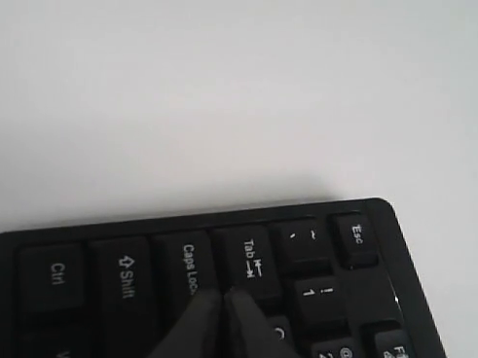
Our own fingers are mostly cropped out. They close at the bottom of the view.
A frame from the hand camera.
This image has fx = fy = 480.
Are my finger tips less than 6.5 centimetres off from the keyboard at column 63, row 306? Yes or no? yes
